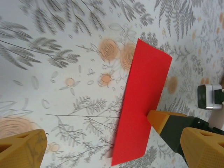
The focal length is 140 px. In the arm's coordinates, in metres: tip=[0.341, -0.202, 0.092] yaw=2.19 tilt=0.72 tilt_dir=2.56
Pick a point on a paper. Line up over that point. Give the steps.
Paper: at (141, 105)
Spot straight below the gripper: (67, 104)
Error right in the picture ≈ 0.130 m
Error up in the picture ≈ -0.033 m
Picture right, in the arm's axes = (cos(yaw), sin(yaw)) = (cos(2.19), sin(2.19)) = (-0.580, 0.814)
Picture up, in the arm's axes = (-sin(yaw), cos(yaw)) = (-0.814, -0.580)
Move = error right × picture right + error up × picture up = 0.130 × (-0.580, 0.814) + (-0.033) × (-0.814, -0.580) = (-0.049, 0.125) m
New position = tip + move = (0.341, -0.202) + (-0.049, 0.125) = (0.292, -0.077) m
Length of the move = √((-0.049)² + 0.125²) = 0.134 m
Already lined up (within 0.02 m)? 0.134 ≥ 0.02, so no
